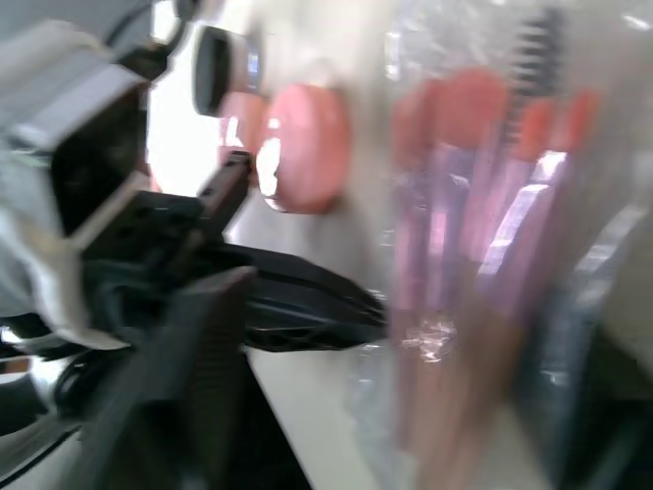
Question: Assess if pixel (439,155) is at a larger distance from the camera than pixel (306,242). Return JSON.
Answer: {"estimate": false}

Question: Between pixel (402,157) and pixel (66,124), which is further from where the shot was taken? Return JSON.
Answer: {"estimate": "pixel (402,157)"}

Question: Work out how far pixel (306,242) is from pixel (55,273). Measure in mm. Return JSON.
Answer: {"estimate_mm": 102}

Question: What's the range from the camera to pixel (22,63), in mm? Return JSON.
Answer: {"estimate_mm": 86}

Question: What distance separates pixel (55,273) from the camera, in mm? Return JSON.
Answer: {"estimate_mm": 109}

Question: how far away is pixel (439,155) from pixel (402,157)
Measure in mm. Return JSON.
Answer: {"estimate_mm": 15}

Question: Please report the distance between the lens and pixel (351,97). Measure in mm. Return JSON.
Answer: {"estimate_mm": 152}

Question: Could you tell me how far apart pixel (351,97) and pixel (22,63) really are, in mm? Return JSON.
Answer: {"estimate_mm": 101}

